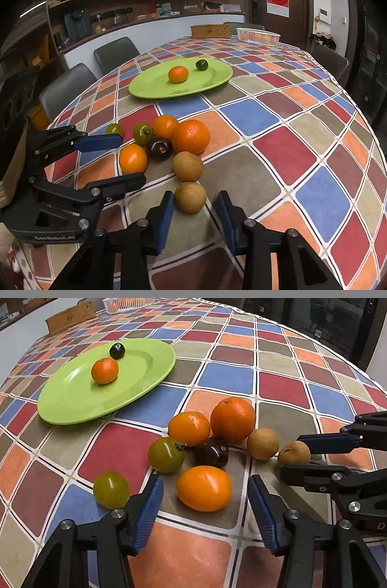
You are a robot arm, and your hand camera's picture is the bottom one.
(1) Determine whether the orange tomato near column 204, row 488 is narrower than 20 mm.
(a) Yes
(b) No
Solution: b
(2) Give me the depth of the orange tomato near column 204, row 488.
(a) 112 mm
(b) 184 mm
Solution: a
